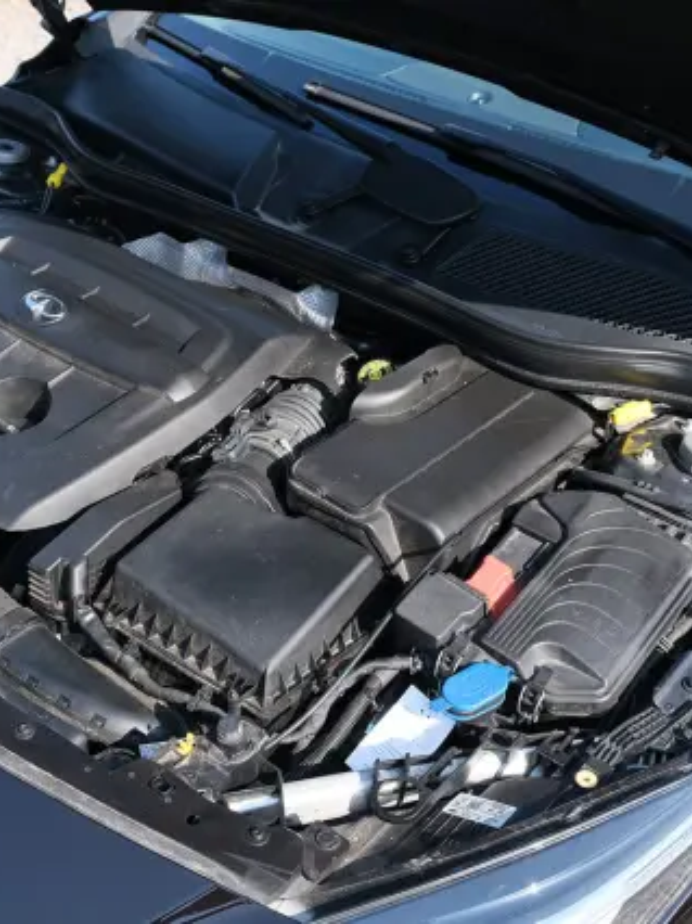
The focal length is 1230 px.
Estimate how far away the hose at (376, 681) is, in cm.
117.9
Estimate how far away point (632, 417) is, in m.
1.308
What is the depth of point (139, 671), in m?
1.173
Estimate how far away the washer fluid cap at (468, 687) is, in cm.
112.7
